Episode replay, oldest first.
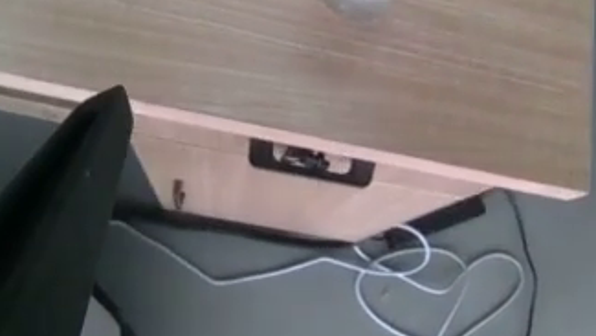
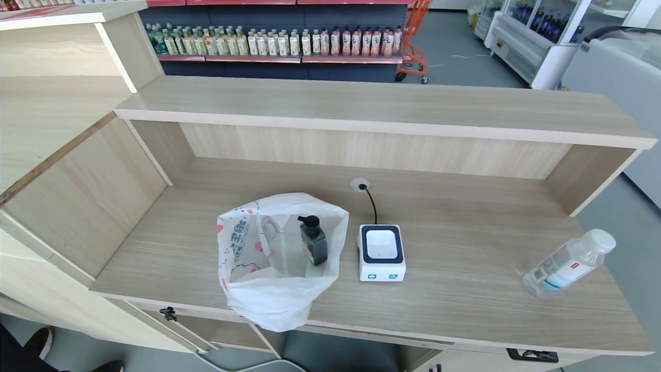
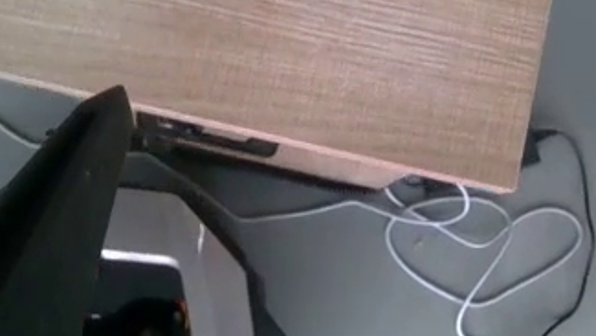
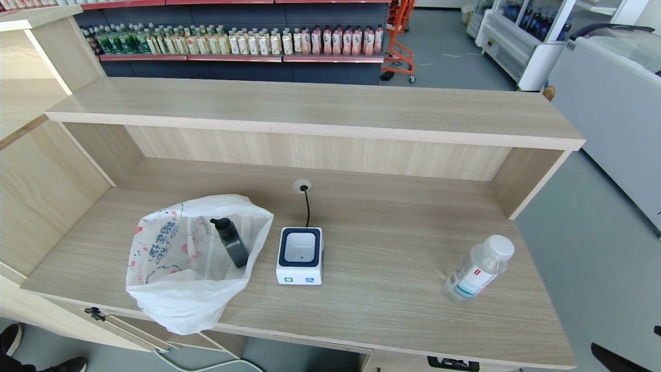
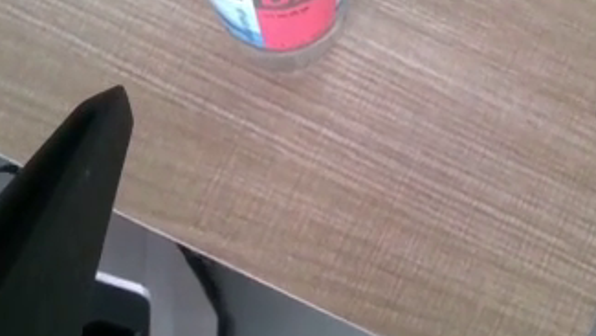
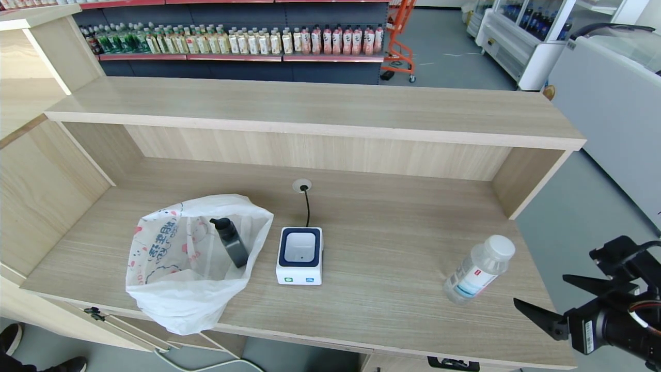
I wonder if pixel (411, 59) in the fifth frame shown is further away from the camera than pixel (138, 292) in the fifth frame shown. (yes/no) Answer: No
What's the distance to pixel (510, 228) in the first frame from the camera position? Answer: The depth at pixel (510, 228) in the first frame is 124.0 cm.
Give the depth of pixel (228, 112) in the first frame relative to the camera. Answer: Pixel (228, 112) in the first frame appears at a camera distance of 41.3 cm.
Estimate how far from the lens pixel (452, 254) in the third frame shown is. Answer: The distance between the lens and pixel (452, 254) in the third frame shown is 108.4 cm.
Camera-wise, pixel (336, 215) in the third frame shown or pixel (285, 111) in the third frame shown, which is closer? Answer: When pixel (336, 215) in the third frame shown and pixel (285, 111) in the third frame shown are compared by distance to the camera, the closer is pixel (285, 111) in the third frame shown.
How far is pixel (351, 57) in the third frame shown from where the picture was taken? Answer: The distance from the camera to pixel (351, 57) in the third frame shown comes out to 35.1 cm.
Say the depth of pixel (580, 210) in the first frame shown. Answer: Pixel (580, 210) in the first frame shown is at a depth of 128.6 cm.
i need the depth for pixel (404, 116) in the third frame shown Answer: The depth of pixel (404, 116) in the third frame shown is 34.7 cm.
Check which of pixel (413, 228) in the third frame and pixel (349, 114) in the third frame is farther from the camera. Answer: As for pixel (413, 228) in the third frame and pixel (349, 114) in the third frame, the farther away is pixel (413, 228) in the third frame.
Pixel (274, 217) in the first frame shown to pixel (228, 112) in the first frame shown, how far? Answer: Taking depth into account, pixel (274, 217) in the first frame shown and pixel (228, 112) in the first frame shown are 52.1 cm apart.
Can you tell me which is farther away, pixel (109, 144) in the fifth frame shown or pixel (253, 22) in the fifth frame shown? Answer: Ranking pixel (109, 144) in the fifth frame shown and pixel (253, 22) in the fifth frame shown by depth, the farther comes out as pixel (253, 22) in the fifth frame shown.
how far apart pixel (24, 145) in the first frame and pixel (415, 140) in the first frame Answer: The direct distance between pixel (24, 145) in the first frame and pixel (415, 140) in the first frame works out to 86.9 cm.
